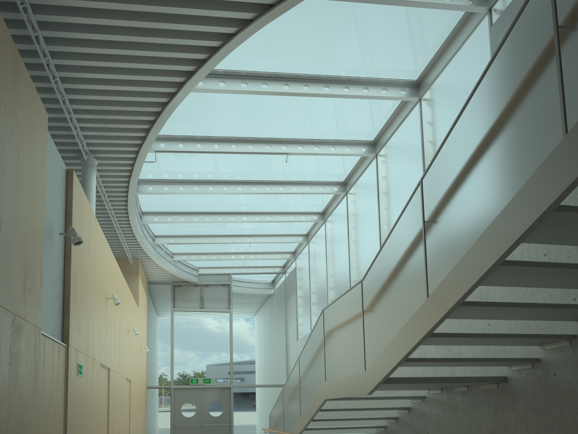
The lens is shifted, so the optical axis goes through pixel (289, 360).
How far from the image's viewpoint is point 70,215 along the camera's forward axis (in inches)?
218

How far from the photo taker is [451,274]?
11.2 feet

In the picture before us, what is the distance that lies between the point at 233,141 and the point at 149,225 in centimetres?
458

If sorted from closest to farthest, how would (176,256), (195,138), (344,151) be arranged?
1. (195,138)
2. (344,151)
3. (176,256)

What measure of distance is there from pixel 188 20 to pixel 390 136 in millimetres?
4294

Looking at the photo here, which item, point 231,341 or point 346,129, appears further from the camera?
point 231,341

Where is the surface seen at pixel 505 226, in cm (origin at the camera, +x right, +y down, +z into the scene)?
(128, -79, 283)

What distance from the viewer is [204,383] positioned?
16.2m

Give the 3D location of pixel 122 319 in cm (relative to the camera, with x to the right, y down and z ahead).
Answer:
(-341, -85, 983)

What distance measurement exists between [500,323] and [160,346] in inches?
496

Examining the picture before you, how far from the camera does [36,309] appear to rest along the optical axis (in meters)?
4.20

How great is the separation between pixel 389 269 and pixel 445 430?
291 cm

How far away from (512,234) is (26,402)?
3.81 metres

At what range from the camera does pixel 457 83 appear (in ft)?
20.4

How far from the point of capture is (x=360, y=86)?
7039 millimetres

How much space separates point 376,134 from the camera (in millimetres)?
8569

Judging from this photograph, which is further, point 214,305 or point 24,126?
point 214,305

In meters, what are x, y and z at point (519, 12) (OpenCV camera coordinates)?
(1.31, -1.98, 2.73)

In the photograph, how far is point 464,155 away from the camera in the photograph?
3289mm

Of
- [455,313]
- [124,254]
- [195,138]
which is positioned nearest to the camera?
[455,313]

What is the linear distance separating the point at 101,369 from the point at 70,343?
2.23m

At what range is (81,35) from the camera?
5031 millimetres

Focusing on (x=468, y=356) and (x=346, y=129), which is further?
(x=346, y=129)
